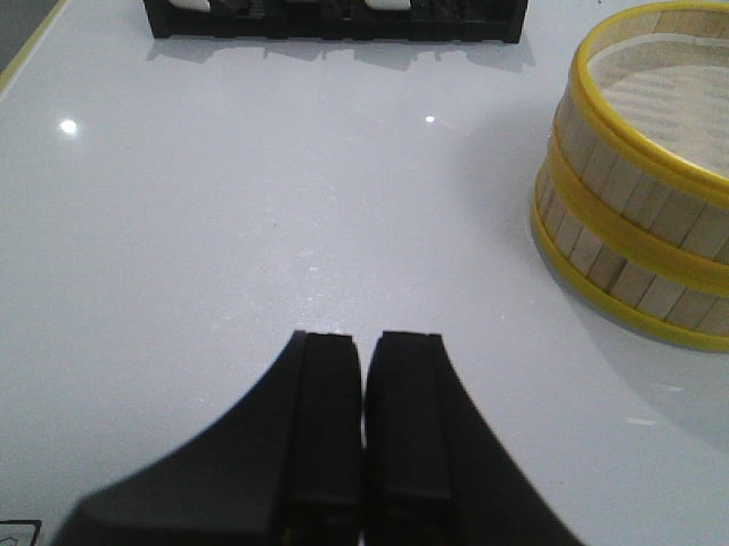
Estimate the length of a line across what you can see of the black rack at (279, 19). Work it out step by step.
True size ≈ 39.9 cm
Edges: (149, 21), (522, 21)
Apparent size = 522 - 149 = 373 px
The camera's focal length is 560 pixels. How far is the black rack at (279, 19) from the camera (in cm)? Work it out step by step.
Distance = focal length · true size / apparent size = 560 · 39.9 / 373 = 59.9 cm
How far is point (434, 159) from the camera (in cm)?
49.0
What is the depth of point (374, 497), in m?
0.08
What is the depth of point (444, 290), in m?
0.40
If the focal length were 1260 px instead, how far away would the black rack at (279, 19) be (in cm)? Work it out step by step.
Distance = focal length · true size / apparent size = 1260 · 39.9 / 373 = 134.8 cm
